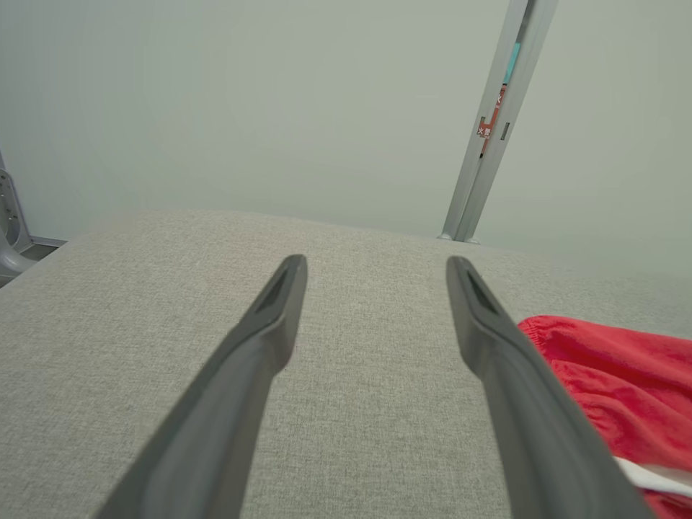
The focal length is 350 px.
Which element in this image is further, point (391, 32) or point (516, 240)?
point (516, 240)

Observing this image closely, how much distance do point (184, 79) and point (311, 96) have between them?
0.240 m

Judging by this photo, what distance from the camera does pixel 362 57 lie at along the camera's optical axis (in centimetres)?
62.0

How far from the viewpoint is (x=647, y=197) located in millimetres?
716

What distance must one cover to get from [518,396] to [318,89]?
689mm

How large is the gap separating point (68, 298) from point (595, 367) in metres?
0.407

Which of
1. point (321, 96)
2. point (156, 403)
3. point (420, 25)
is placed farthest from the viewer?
point (321, 96)

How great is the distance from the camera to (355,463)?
20.5 centimetres

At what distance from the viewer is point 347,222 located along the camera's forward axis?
79.1cm

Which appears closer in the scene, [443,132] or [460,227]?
[443,132]

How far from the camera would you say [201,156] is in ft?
2.411

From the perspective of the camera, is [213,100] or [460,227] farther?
[460,227]

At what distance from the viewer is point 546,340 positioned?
0.779 feet

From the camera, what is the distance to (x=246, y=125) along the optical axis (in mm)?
698

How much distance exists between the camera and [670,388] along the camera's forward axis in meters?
0.220

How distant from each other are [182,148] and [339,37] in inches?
15.16

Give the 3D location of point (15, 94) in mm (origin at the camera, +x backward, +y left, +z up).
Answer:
(-690, 657, 329)

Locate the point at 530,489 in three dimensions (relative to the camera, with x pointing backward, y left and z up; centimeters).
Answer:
(-5.6, -3.0, -3.8)

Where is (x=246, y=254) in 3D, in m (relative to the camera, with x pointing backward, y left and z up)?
(-0.375, 0.103, 0.006)

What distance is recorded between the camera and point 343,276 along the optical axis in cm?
35.5

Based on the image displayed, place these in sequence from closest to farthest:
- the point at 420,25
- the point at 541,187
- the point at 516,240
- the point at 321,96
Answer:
the point at 420,25 → the point at 321,96 → the point at 541,187 → the point at 516,240

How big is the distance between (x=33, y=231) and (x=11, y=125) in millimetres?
258

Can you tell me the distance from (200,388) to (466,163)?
0.731 meters
